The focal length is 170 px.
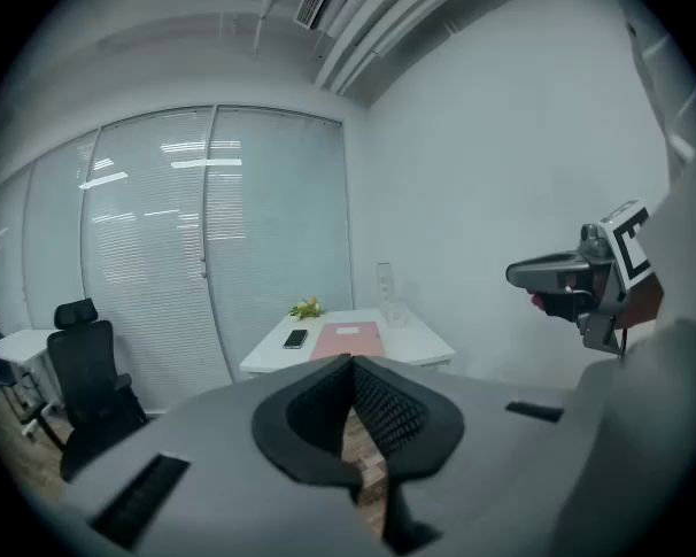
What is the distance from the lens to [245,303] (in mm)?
1144

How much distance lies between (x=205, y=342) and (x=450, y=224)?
180.3 centimetres

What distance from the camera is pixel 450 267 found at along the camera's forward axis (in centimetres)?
91.9

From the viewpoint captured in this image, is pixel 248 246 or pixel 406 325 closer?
pixel 406 325

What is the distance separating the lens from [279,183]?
1.186 m

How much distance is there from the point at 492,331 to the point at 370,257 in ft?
3.590

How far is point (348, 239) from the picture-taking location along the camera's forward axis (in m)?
1.476

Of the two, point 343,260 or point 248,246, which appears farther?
point 343,260

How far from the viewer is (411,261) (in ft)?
3.954

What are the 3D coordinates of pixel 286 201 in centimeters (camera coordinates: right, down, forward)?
(-47.5, -59.1, 122.5)

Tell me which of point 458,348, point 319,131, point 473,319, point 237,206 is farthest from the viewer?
point 319,131

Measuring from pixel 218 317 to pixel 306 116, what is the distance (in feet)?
6.056

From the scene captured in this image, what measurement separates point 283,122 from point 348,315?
167.7cm

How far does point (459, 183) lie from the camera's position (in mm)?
783

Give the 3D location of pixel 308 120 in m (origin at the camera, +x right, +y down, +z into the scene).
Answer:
(-0.372, -1.451, 1.226)

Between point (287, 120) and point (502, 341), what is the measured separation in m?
2.194

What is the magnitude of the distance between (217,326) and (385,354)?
1159 millimetres

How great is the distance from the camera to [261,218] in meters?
1.155

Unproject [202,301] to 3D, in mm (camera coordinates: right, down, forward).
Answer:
(-1003, 164, 995)

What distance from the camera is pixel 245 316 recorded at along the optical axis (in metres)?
1.145

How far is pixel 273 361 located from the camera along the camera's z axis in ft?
1.991

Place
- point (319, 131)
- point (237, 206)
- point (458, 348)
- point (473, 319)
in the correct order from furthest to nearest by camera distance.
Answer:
1. point (319, 131)
2. point (237, 206)
3. point (458, 348)
4. point (473, 319)

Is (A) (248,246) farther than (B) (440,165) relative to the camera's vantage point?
Yes
